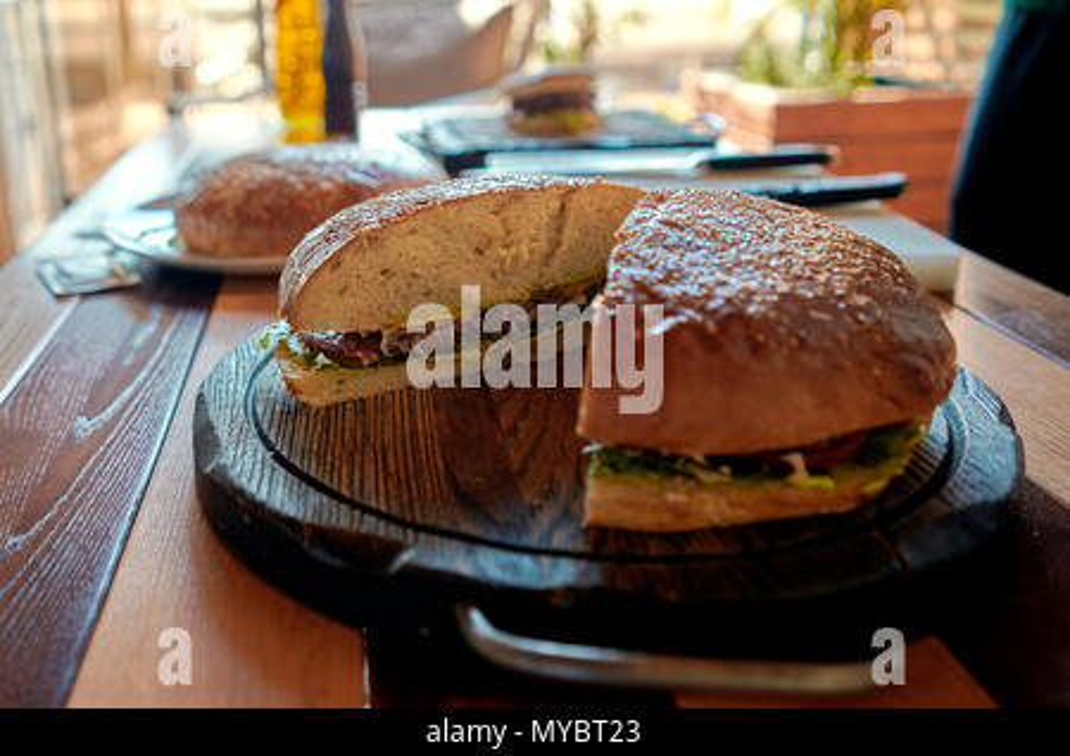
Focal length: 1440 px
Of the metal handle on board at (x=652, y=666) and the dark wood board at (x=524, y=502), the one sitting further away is the dark wood board.
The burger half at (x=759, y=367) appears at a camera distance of 24.0 inches.
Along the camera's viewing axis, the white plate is 39.8 inches out.
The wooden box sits 75.1 inches from the camera.
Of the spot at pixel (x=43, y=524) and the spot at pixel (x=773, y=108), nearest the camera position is the spot at pixel (x=43, y=524).
